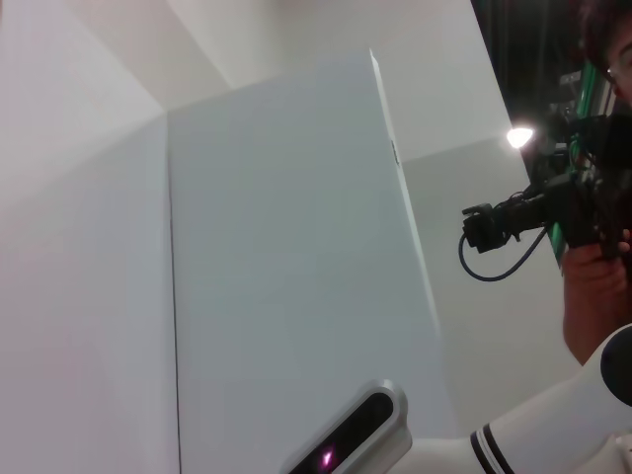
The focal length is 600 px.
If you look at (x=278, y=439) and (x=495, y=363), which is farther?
(x=495, y=363)

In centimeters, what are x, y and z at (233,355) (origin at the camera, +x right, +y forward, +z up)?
(-10.9, 86.5, -16.7)

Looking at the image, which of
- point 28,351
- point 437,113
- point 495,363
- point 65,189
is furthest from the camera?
point 437,113

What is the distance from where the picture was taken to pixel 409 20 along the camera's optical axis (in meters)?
2.106

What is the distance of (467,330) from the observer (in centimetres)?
168.7

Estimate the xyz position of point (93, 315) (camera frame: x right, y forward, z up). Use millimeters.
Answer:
(-261, 732, -91)

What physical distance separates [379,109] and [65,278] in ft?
1.723

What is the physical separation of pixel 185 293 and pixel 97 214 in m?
0.193

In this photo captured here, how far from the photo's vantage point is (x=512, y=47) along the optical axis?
3.871 meters

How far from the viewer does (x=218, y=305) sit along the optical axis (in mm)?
898

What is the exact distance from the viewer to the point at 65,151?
30.05 inches

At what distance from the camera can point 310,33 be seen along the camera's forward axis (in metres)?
2.203

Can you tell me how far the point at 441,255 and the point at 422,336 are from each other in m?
1.007

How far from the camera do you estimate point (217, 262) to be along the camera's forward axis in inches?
36.35

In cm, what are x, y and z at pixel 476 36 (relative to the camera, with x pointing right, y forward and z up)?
(55.4, 201.4, 67.8)

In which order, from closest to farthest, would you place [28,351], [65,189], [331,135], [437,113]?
[28,351] → [65,189] → [331,135] → [437,113]

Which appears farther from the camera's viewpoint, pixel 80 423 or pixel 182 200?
pixel 182 200

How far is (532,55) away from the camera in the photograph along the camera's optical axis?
3896 mm

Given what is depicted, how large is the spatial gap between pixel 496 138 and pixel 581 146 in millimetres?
787

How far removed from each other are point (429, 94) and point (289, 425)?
1.437 meters

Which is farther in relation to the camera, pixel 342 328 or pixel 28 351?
pixel 342 328

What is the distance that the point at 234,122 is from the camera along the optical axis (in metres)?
1.009

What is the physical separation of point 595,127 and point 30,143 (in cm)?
91.6
